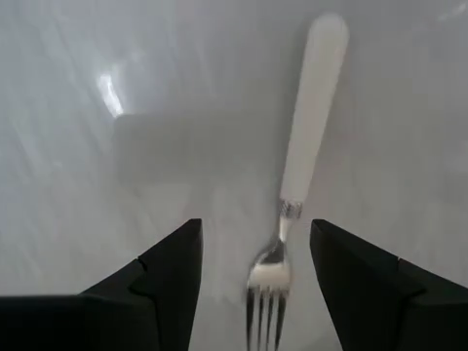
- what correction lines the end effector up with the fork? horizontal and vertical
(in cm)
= 1.8 right, then 8.5 down
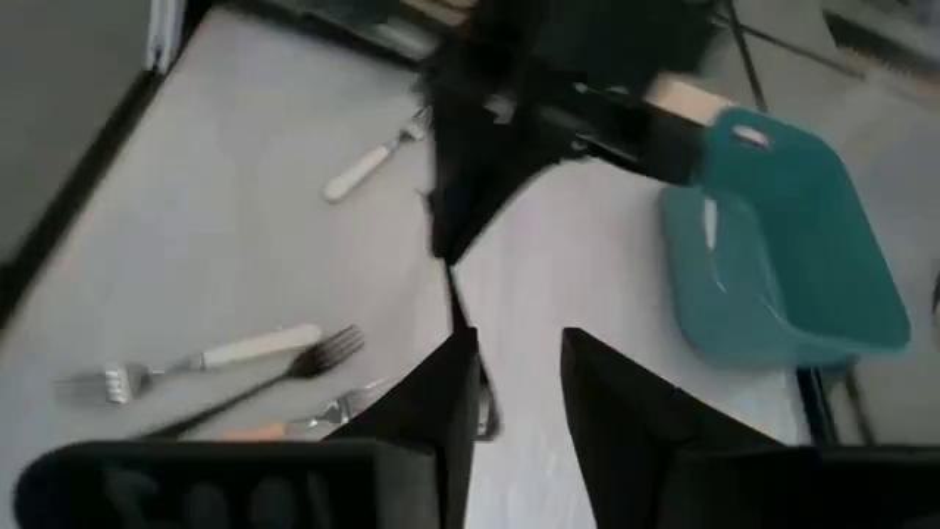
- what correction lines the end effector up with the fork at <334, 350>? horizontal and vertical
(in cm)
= 12.3 left, then 14.0 down
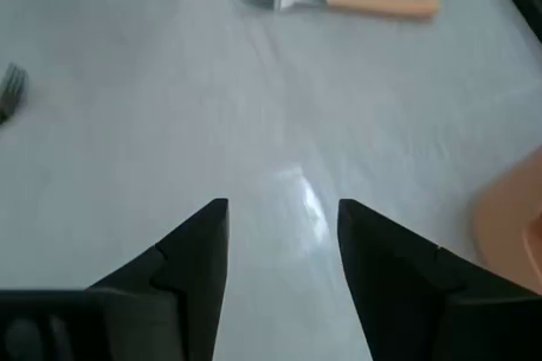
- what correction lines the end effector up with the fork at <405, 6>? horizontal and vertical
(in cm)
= 14.8 right, then 5.9 up
